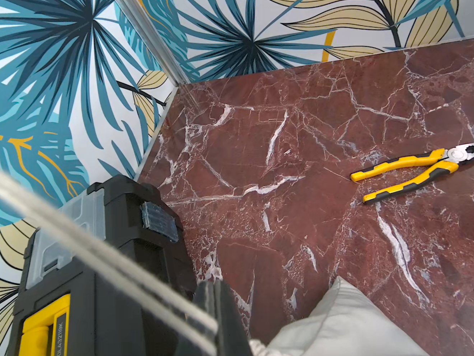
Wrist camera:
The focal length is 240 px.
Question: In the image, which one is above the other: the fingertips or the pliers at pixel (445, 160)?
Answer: The pliers at pixel (445, 160).

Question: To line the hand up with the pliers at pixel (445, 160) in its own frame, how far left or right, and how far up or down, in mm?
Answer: Right: 327 mm, down: 71 mm.

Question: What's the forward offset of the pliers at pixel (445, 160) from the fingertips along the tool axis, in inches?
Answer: 9.2 in.

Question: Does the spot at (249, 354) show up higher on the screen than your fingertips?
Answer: No.

